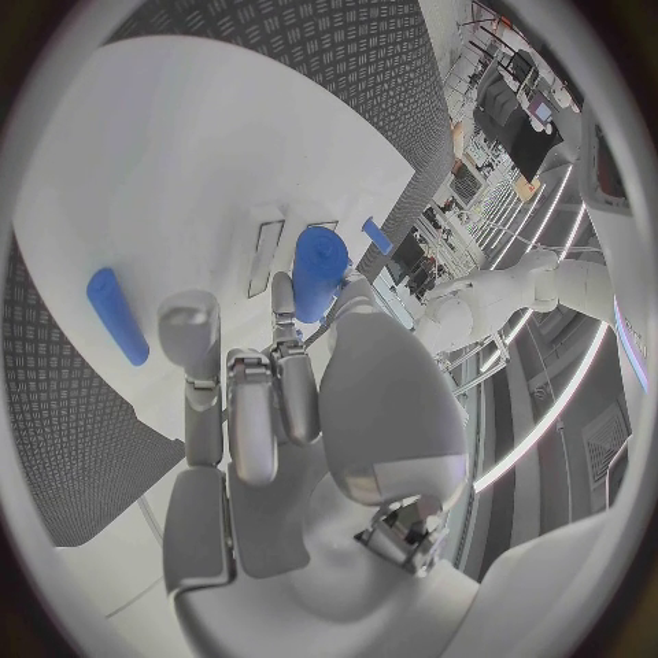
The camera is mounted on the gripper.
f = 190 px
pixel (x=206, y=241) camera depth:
83 mm
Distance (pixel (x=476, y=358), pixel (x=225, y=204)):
2903 mm
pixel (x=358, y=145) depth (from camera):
117 mm
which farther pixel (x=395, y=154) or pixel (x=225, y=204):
Pixel (x=395, y=154)
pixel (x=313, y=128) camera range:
81 mm
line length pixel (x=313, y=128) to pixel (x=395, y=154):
139 mm
